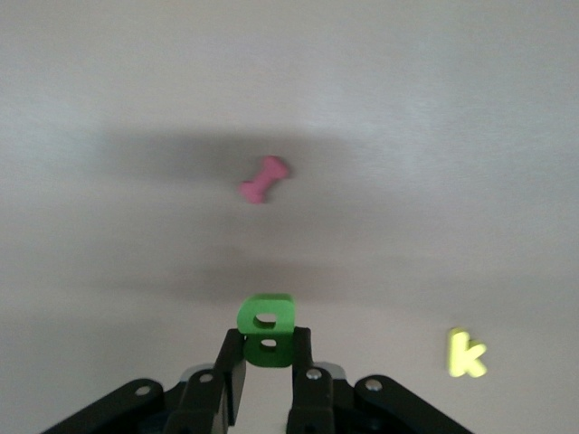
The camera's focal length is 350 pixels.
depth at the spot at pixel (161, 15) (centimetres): 21.8
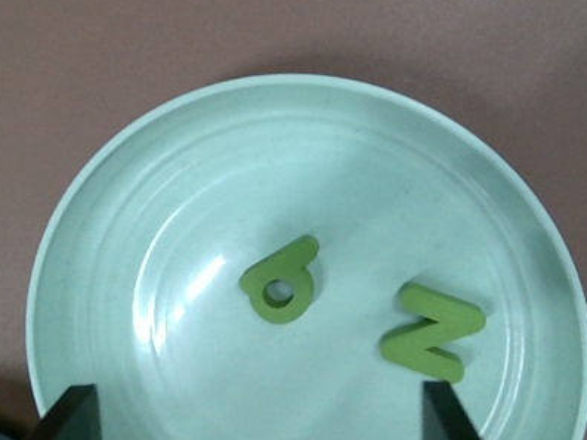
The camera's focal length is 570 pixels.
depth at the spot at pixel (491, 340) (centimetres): 20.9
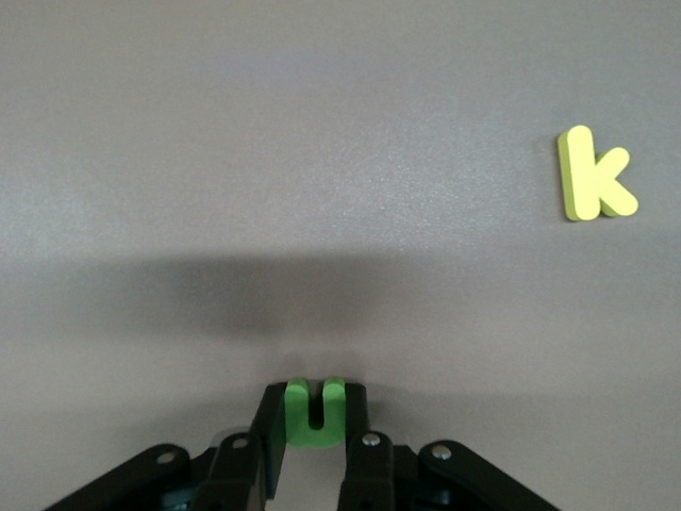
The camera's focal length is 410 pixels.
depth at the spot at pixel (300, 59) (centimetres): 15.1
